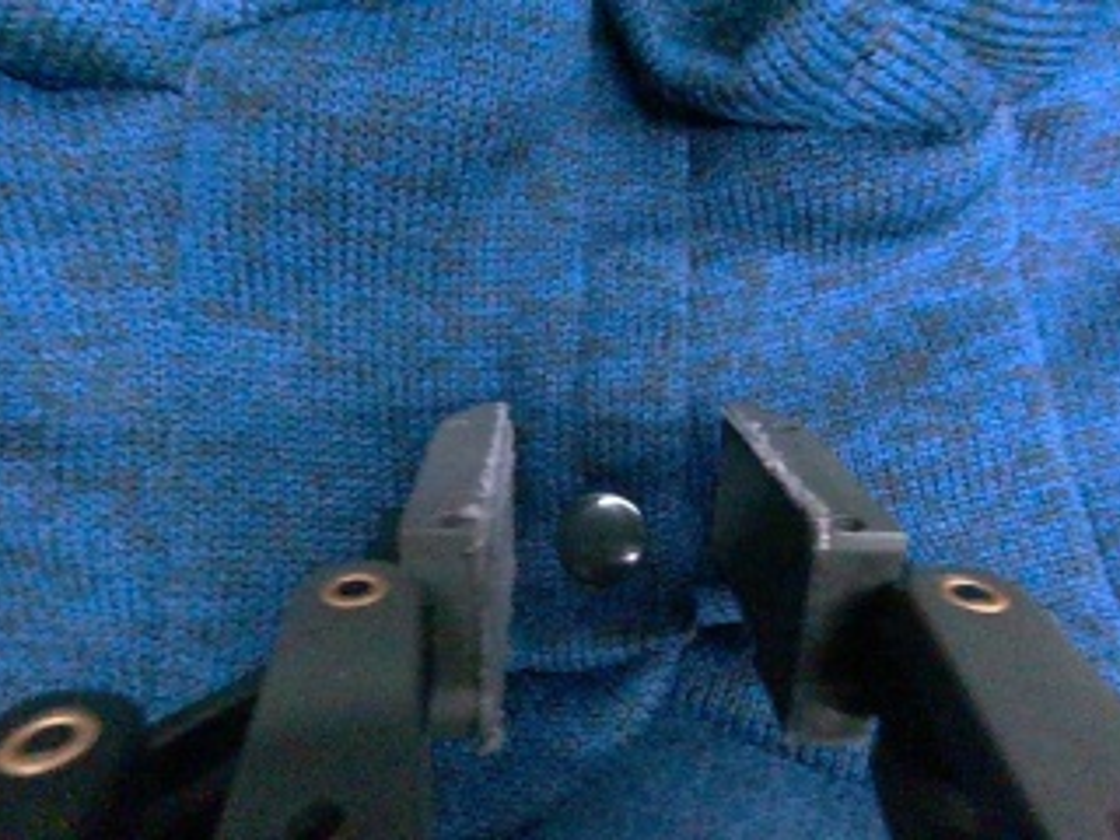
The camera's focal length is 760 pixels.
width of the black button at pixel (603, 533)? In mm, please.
About 12 mm, judging by the image.
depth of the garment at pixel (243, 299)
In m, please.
I'd say 0.10 m.
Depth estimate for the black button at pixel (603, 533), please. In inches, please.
About 4 in.
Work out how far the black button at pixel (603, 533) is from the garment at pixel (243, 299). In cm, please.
Just about 6 cm.
